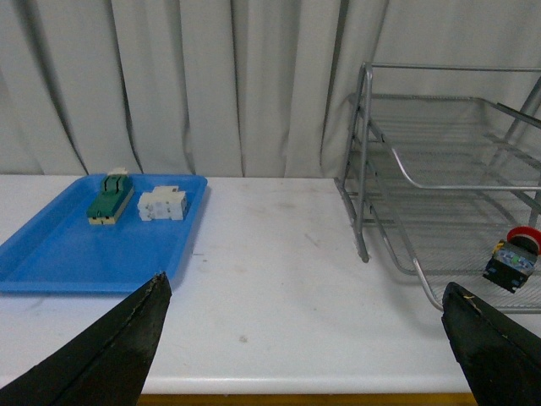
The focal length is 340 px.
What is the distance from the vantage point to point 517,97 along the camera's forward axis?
629 millimetres

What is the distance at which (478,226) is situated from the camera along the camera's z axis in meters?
0.597

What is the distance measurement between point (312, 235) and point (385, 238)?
152mm

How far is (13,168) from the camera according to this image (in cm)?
74.2

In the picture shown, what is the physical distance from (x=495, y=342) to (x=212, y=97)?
2.069 feet

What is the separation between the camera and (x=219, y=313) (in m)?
0.425

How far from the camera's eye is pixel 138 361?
0.271 feet

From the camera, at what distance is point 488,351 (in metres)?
0.080

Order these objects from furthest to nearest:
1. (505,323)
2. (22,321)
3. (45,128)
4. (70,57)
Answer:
(45,128) > (70,57) > (22,321) > (505,323)

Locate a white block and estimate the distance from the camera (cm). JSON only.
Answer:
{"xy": [161, 205], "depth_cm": 58.5}

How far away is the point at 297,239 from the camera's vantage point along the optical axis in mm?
563

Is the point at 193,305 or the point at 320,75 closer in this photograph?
the point at 193,305

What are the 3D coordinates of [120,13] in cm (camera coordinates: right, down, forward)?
(-24.9, -32.4, 55.6)

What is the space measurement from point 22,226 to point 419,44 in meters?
0.765

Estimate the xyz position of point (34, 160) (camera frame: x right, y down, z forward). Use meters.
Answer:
(-0.516, -0.104, 0.730)

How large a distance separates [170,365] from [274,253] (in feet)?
0.746

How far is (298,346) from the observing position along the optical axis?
38.5 cm

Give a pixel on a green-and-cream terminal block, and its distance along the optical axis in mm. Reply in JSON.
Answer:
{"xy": [110, 202], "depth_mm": 593}

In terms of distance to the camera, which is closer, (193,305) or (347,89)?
(193,305)
